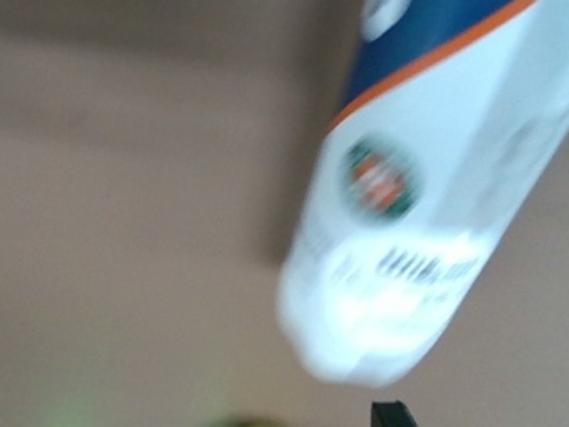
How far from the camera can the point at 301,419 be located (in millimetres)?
459

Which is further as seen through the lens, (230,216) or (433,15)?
(230,216)

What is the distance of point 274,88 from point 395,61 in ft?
0.254

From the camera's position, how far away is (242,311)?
0.366 metres

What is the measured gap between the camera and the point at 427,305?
24.9 cm

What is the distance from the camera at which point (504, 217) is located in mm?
225

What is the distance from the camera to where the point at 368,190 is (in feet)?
0.713

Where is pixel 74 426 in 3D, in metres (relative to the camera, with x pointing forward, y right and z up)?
(0.465, -0.152, -0.153)

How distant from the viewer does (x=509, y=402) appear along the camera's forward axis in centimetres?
44.1

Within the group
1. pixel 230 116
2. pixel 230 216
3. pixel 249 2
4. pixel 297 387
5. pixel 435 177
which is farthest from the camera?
pixel 297 387

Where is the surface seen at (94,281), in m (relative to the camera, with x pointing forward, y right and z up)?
(0.345, -0.103, -0.037)

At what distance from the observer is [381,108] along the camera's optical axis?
199 millimetres

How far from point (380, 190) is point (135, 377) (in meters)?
0.264

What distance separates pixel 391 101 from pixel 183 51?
9.0cm

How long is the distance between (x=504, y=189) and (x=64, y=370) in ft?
1.018

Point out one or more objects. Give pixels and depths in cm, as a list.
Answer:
- tennis can (489, 106): 18.5 cm

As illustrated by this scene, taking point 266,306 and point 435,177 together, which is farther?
point 266,306

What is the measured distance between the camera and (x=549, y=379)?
0.420m
